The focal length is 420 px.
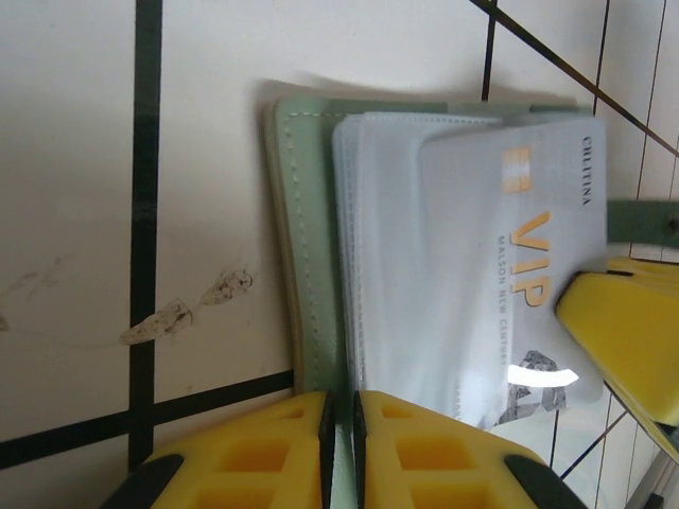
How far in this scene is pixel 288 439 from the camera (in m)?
0.069

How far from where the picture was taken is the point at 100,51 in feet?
0.195

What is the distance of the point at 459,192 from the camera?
102 mm

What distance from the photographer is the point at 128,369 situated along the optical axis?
67 mm

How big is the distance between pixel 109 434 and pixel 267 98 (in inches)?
2.51

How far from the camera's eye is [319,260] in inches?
3.45

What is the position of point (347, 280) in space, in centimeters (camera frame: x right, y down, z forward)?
(0.2, 0.5, 9.0)

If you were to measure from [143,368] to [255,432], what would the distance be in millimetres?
21

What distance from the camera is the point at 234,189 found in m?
0.076

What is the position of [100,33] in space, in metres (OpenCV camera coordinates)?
(-0.034, -0.032, 0.059)

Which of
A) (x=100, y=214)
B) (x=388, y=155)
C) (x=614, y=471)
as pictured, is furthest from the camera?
(x=614, y=471)

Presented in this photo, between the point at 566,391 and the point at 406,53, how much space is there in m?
0.115

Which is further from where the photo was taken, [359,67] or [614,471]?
[614,471]

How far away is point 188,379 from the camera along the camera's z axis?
7.4 cm

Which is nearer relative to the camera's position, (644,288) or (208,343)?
(208,343)

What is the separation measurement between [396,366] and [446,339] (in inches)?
0.66

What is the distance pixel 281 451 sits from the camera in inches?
2.73
